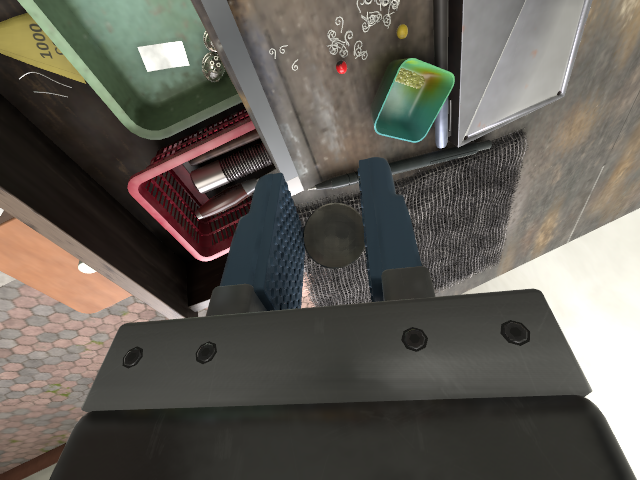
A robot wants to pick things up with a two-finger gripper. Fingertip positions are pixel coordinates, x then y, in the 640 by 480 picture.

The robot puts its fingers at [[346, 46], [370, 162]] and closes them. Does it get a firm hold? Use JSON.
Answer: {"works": false, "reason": "slips"}

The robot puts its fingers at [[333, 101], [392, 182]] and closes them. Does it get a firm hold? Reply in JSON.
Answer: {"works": false, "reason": "slips"}

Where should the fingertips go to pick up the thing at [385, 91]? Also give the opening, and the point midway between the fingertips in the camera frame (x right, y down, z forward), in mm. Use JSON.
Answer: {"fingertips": [[348, 140], [455, 34]], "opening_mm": 75, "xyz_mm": [43, -82, 175]}

